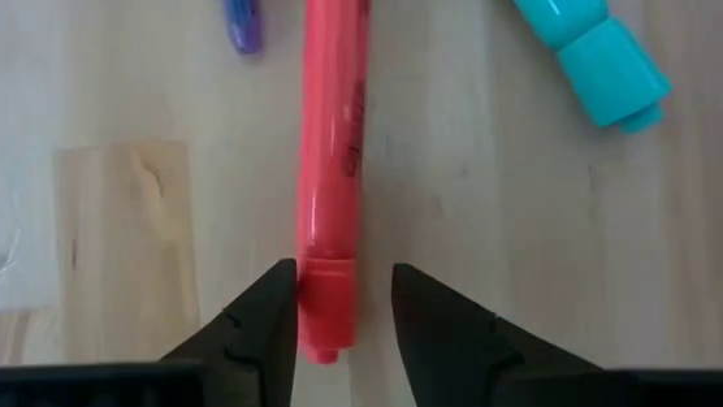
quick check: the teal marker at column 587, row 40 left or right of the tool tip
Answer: I'd say right.
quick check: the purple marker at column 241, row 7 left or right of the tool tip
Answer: I'd say left.
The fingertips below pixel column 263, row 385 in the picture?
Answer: No.
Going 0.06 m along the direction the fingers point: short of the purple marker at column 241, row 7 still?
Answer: no
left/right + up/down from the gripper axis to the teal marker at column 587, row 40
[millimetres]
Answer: In the gripper frame, pointing the fingers straight at the teal marker at column 587, row 40 calls for a shift of 57 mm right and 59 mm up.
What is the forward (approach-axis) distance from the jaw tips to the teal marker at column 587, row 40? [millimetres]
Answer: 13 mm.
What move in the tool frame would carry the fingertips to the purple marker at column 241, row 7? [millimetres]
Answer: The gripper should go 29 mm left, 68 mm up and 31 mm forward.
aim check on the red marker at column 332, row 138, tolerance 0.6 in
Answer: no
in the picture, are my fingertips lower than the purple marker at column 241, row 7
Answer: Yes.
